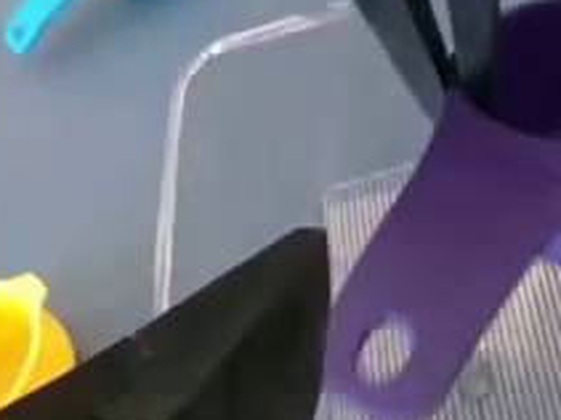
Operator: Say the depth of pixel (123, 320). A rough figure will do. Say it as you would aloud.
Robot: forty-two centimetres
Operator: Nearer to camera: pixel (320, 97), or pixel (171, 418)?
Robot: pixel (171, 418)
Operator: From the camera, how far is pixel (152, 136)? A rough figure will do. Say it as you would aloud.
Robot: forty-seven centimetres
Operator: How far back from the lens is pixel (134, 307)? A rough figure will do. Say it as you would aloud.
Robot: forty-two centimetres
Operator: how far is pixel (320, 97) from pixel (152, 136) in real life
A rough figure will do. Say it as you would aloud.
Robot: nine centimetres
